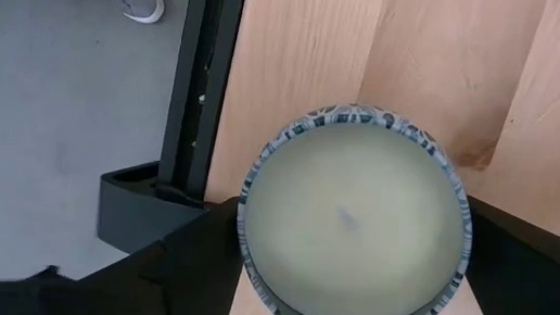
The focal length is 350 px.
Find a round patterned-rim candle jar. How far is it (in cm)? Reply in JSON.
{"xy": [356, 229], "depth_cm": 9.2}
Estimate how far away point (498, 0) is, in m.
0.105
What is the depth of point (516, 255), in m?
0.074
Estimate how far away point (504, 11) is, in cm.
10.5
